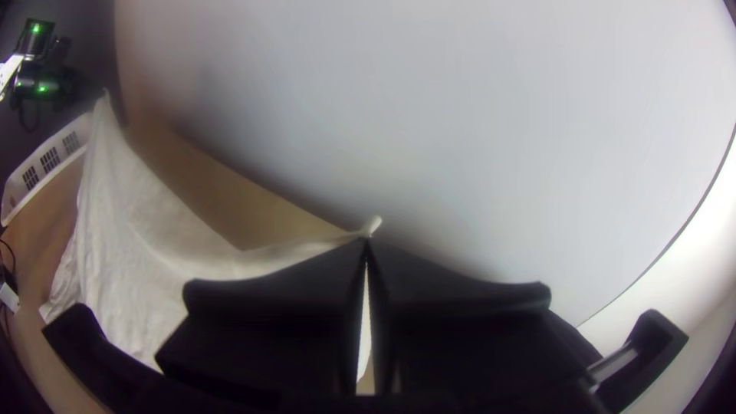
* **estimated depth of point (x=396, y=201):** 0.539 m
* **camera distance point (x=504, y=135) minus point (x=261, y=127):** -0.202 m
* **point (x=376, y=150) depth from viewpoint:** 0.494 m
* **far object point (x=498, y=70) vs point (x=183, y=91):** point (x=183, y=91)
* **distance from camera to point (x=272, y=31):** 0.431 m
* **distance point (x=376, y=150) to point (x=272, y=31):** 0.315 m
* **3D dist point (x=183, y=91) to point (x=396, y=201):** 0.713 m
